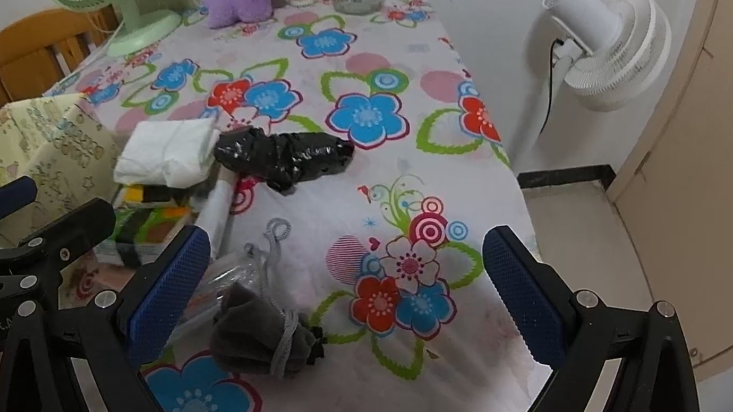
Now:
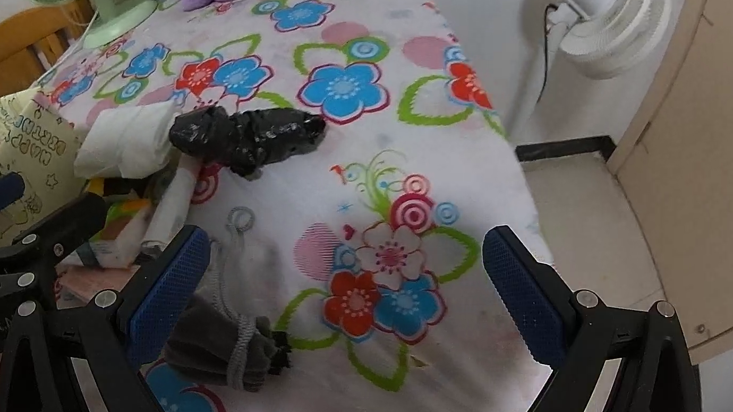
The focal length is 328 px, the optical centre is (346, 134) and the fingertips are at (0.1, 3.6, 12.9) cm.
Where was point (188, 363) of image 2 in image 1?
[237, 352]
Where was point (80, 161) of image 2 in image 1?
[121, 167]
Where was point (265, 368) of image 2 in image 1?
[306, 356]
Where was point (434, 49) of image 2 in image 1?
[449, 83]
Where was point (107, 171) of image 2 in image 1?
[150, 179]
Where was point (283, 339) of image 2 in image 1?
[319, 333]
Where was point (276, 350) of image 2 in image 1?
[315, 341]
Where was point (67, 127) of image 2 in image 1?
[106, 133]
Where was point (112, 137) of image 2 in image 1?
[155, 148]
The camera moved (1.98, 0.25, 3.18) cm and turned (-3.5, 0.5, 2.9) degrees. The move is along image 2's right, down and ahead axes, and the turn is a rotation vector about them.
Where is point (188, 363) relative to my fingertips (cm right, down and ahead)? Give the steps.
In image 1: (237, 352)
Lens distortion: too large to triangulate
Estimated depth: about 11.0 cm
Right of the camera: about -7.2 cm
Down from the camera: about 10.5 cm
Offset = (right, down, depth) - fingertips = (-7.2, 10.5, 11.0) - (0.1, 3.6, 12.9) = (-7.3, 6.9, -1.9) cm
Between the fingers? no
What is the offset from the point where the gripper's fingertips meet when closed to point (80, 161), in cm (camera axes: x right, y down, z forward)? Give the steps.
In image 1: (121, 167)
Lens distortion: too large to triangulate
Estimated depth: about 19.0 cm
Right of the camera: about -20.5 cm
Down from the camera: about 2.0 cm
Offset = (right, down, depth) - fingertips = (-20.5, 2.0, 19.0) - (0.1, 3.6, 12.9) = (-20.6, -1.6, 6.1) cm
Between the fingers? no
